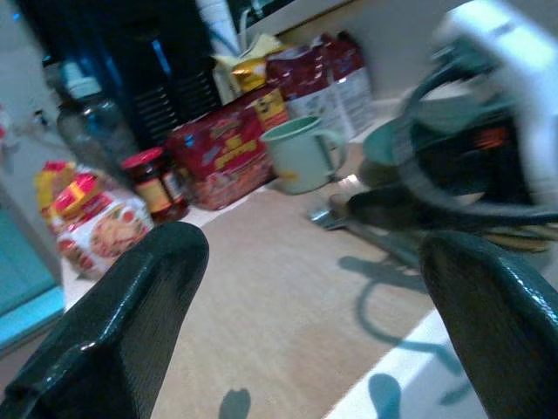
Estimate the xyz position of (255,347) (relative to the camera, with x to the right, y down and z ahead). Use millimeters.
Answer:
(-19, 93, 236)

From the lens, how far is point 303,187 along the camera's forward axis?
17.44 inches

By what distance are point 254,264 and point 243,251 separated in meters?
0.033

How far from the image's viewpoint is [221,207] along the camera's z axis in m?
0.502

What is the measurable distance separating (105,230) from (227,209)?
156 mm

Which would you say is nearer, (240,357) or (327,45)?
(240,357)

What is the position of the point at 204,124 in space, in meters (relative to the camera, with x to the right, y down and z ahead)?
(-0.107, -0.114, 0.484)

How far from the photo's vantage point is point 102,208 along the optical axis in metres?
0.422

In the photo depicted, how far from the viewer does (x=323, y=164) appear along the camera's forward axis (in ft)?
1.427

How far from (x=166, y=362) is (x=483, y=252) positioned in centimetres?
7.5

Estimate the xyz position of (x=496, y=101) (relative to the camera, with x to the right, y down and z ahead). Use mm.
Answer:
(95, -48, 158)

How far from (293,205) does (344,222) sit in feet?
0.332

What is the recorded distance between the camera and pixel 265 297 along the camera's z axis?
11.12 inches

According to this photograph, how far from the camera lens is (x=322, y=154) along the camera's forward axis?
1.412 ft

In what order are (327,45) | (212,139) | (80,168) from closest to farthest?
(80,168)
(212,139)
(327,45)

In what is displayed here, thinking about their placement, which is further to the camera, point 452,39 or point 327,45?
point 327,45

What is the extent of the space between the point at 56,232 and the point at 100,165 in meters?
0.154

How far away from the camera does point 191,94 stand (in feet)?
2.173

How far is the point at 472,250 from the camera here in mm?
80

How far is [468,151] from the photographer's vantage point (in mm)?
176

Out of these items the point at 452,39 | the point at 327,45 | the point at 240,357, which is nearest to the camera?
the point at 452,39

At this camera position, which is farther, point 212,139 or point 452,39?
point 212,139

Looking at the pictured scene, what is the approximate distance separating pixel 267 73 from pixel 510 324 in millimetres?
535
